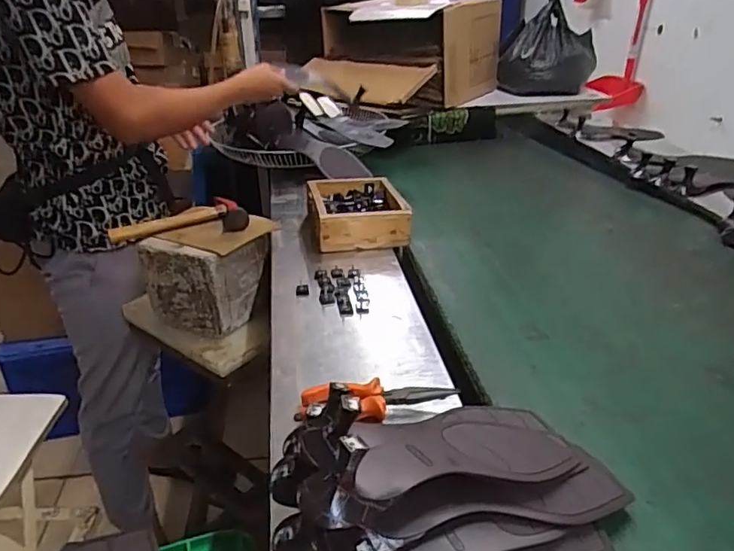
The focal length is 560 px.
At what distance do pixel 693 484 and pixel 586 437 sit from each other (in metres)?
0.10

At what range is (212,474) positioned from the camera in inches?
46.55

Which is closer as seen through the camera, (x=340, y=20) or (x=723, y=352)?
(x=723, y=352)

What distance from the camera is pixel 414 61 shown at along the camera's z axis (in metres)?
1.71

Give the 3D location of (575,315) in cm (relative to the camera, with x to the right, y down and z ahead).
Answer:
(27.4, 5.2, 74.5)

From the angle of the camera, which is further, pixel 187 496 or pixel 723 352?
pixel 187 496

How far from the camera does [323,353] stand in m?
0.66

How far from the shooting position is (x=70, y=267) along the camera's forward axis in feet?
3.19

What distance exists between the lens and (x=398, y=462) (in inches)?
16.73

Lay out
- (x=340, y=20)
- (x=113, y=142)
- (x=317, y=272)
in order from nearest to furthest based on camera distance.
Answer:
1. (x=317, y=272)
2. (x=113, y=142)
3. (x=340, y=20)

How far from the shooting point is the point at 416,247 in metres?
0.95

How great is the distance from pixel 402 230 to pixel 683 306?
1.351ft

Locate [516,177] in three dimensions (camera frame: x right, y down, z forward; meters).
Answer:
(0.373, -0.246, 1.413)

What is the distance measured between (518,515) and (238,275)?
57.7 cm

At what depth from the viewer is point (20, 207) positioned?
0.96m

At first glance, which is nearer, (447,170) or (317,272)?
(317,272)

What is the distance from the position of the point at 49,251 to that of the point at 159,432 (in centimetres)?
74.2

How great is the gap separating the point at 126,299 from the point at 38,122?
1.079 feet

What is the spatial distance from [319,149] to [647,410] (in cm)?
82.0

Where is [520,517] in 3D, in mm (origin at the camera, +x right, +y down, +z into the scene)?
(119, 188, 439)

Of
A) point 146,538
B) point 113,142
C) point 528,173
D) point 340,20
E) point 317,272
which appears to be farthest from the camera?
point 340,20

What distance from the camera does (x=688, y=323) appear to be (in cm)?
74.8

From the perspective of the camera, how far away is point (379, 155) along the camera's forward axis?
60.94 inches
